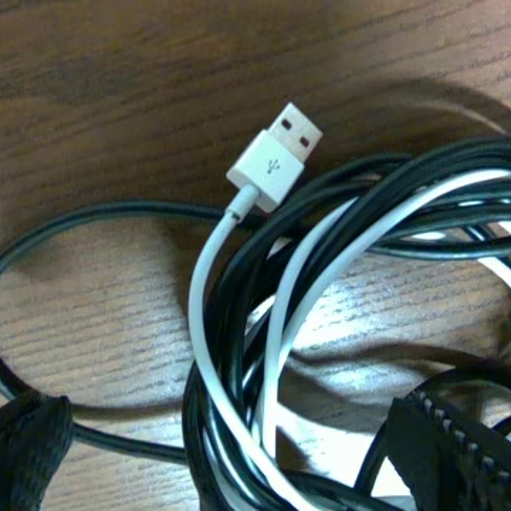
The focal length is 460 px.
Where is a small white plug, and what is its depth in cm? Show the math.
Pixel: (267, 168)
Endpoints: (254, 138), (298, 174)
Apparent span = √((298 − 254)² + (174 − 138)²) = 57 px
Real span ≈ 1.3 cm
Depth = focal length × real span / apparent span = 460 × 1.3 / 57 = 10.5 cm
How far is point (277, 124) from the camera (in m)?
0.108
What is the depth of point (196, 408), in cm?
10.6
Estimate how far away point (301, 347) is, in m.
0.134
